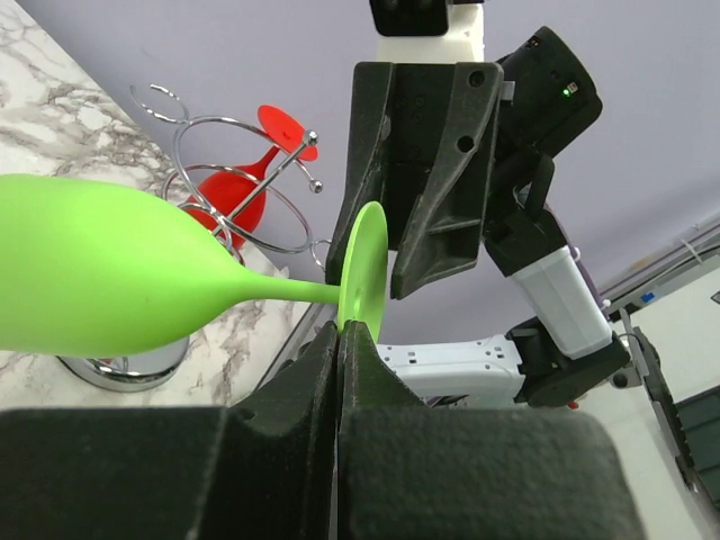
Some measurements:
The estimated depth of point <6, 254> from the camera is 14.9 centimetres.
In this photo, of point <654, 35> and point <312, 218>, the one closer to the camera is point <654, 35>.
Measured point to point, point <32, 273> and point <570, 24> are 65.9 centimetres apart.
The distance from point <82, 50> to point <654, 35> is 86.0 centimetres.
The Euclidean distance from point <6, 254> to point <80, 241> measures 2.3 centimetres.
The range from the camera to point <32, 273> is 14.9 centimetres.
